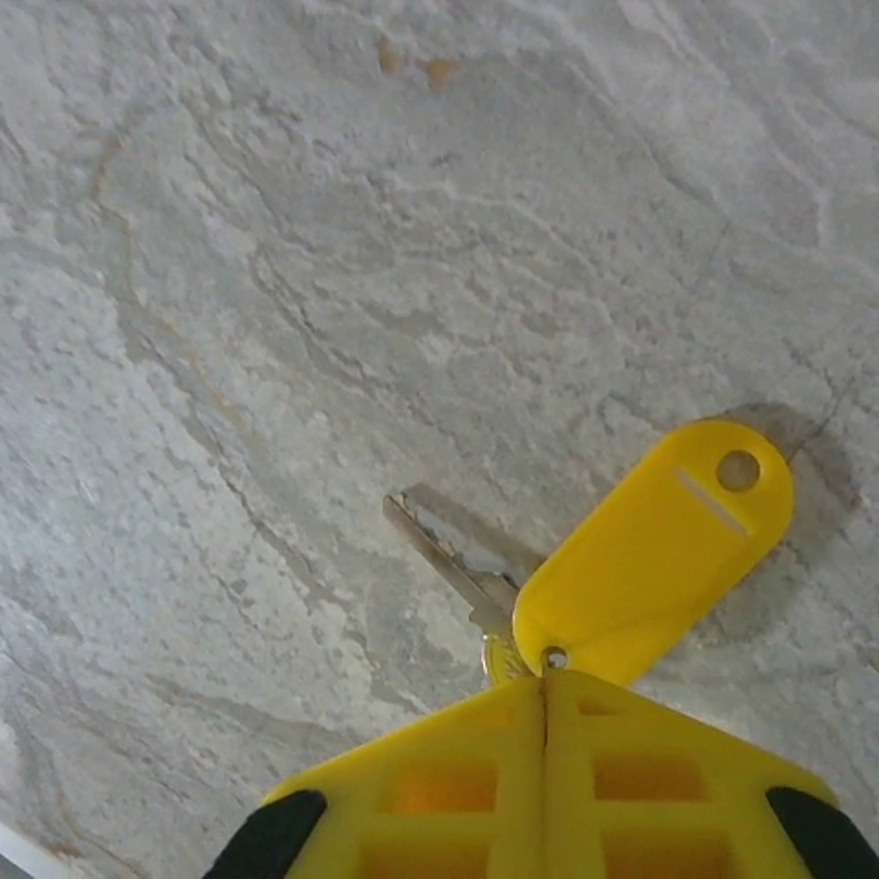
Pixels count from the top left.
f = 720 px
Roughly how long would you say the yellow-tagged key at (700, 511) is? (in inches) 1.7 inches.
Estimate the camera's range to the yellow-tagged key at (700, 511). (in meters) Roughly 0.100 meters.
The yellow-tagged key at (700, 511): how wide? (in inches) Roughly 0.8 inches.
